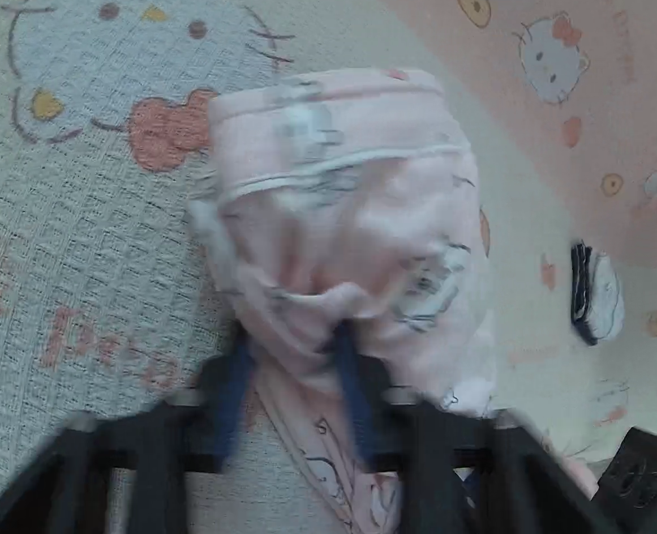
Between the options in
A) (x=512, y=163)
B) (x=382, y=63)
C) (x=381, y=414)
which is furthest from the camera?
(x=512, y=163)

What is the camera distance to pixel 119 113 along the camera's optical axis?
112 millimetres

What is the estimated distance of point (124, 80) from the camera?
11.3 centimetres

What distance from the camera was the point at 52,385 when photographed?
89mm

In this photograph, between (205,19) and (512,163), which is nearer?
(205,19)

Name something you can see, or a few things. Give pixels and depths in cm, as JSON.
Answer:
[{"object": "Hello Kitty cushion", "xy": [16, 217], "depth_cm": 8.5}]

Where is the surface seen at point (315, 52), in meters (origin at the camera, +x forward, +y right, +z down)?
(0.180, -0.005, -0.128)

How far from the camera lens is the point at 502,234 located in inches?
11.58

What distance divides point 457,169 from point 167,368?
0.414 ft

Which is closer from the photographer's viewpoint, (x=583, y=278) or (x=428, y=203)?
(x=428, y=203)

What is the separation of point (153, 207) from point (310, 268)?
68 millimetres

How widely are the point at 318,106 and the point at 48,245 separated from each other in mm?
104

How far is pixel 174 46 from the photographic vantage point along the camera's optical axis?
12.7cm

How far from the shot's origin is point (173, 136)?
4.97 inches

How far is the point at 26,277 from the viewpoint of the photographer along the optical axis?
87 millimetres

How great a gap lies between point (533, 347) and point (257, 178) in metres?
0.356

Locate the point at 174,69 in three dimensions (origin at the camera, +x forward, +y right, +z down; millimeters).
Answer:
(127, -68, -88)

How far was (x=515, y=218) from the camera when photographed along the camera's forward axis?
1.058ft
